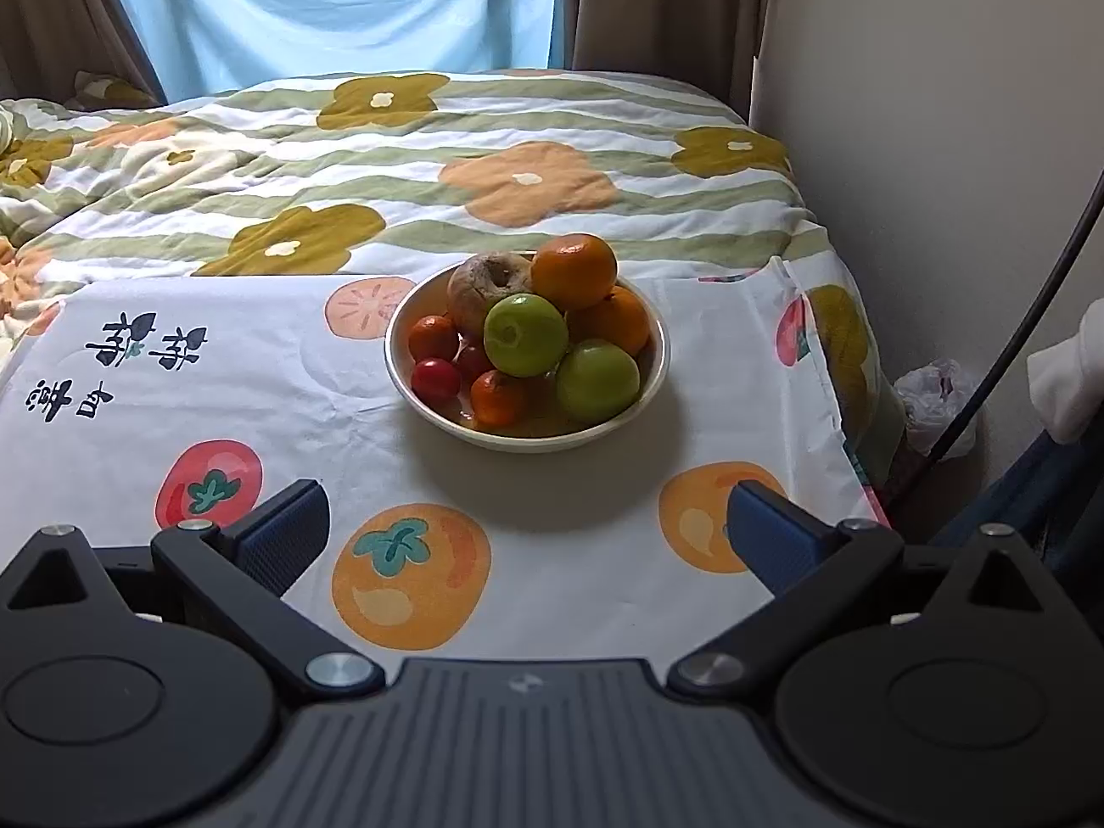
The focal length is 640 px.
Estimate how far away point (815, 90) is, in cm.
116.4
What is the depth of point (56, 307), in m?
0.51
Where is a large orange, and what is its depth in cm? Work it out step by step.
Pixel: (573, 268)
Endpoints: (531, 272), (616, 272)
Apparent span = 616 − 531 = 85 px
Actual span ≈ 5.6 cm
Depth = focal length × actual span ÷ apparent span = 640 × 5.6 ÷ 85 = 42.2 cm
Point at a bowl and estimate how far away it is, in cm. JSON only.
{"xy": [549, 429], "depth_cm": 40.6}
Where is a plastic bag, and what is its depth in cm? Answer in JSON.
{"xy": [936, 391], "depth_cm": 78.5}
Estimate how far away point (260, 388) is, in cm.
44.3
